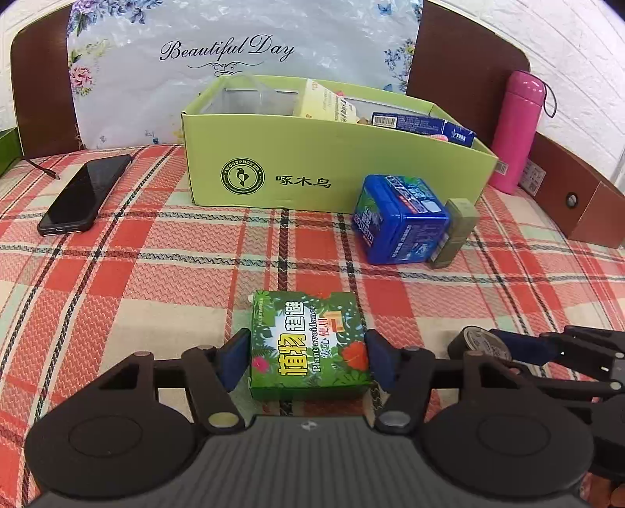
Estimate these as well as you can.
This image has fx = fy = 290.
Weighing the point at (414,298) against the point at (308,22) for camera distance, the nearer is the point at (414,298).
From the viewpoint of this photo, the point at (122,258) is 7.6 in away.
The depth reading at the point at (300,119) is 7.6 in.
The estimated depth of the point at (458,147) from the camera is 8.3 in.
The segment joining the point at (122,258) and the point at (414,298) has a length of 8.9 in.
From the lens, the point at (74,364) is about 5.1 in away.
